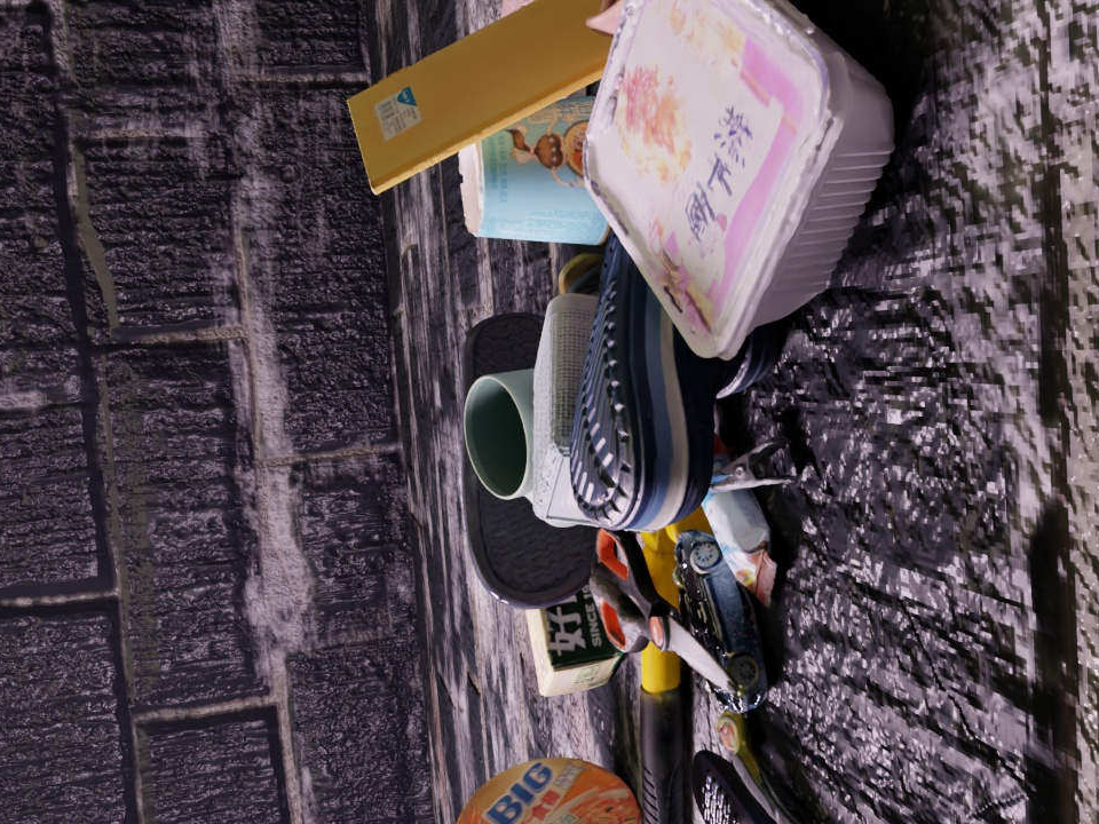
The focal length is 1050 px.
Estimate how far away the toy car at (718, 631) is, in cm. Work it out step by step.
Edges: (683, 532), (757, 708)
Actual size parallel to the image plane ≈ 10.8 cm
Size in the image = √((757 - 683)² + (708 - 532)²) = 191 px
Depth = focal length · actual size / size in the image = 1050 · 10.8 / 191 = 59.4 cm
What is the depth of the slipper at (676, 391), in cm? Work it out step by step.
Edges: (613, 238), (649, 530)
Actual size parallel to the image plane ≈ 15.3 cm
Size in the image = √((649 - 613)² + (530 - 238)²) = 294 px
Depth = focal length · actual size / size in the image = 1050 · 15.3 / 294 = 54.6 cm
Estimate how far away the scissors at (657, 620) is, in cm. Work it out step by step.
Edges: (604, 529), (716, 689)
Actual size parallel to the image plane ≈ 11.6 cm
Size in the image = √((716 - 604)² + (689 - 529)²) = 195 px
Depth = focal length · actual size / size in the image = 1050 · 11.6 / 195 = 62.5 cm
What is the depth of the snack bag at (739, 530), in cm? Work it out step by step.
Edges: (716, 436), (768, 605)
Actual size parallel to the image plane ≈ 9.7 cm
Size in the image = √((768 - 716)² + (605 - 436)²) = 177 px
Depth = focal length · actual size / size in the image = 1050 · 9.7 / 177 = 57.5 cm
